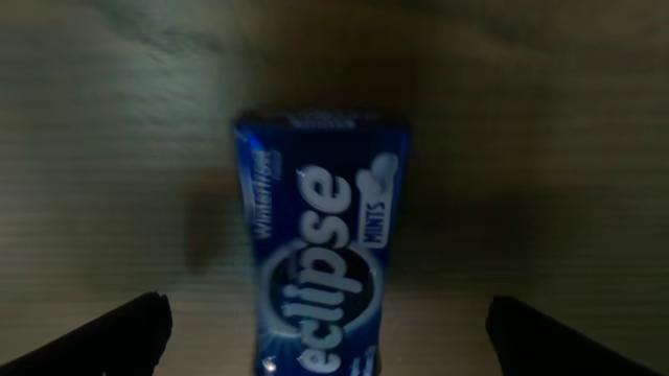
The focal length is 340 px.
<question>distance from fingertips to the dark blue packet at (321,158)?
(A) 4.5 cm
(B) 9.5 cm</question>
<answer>(A) 4.5 cm</answer>
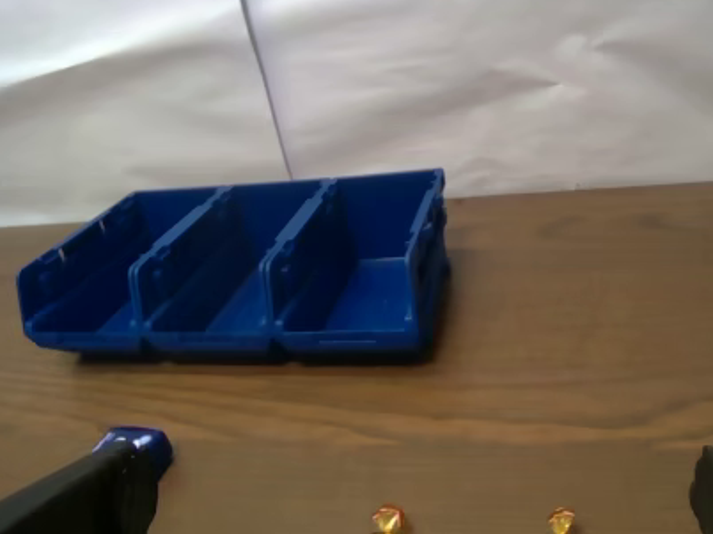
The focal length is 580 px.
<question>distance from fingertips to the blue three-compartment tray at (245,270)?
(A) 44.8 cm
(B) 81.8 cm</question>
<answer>(A) 44.8 cm</answer>
